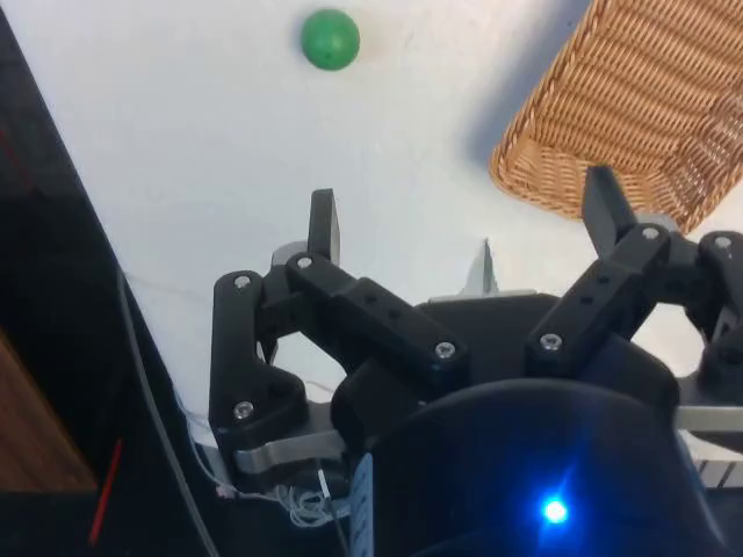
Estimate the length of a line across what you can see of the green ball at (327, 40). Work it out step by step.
Actual size ≈ 4.5 cm
Opposite edges: (300, 40), (360, 40)
Size in pixels = 360 − 300 = 60 px
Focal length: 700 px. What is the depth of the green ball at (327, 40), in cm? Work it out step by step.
Distance from the camera = focal length × actual size / size in pixels = 700 × 4.5 / 60 = 52.5 cm
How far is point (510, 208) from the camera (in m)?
0.67
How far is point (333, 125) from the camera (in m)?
0.61
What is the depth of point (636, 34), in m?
0.53
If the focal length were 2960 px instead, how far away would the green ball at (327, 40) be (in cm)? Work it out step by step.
Distance from the camera = focal length × actual size / size in pixels = 2960 × 4.5 / 60 = 222.0 cm
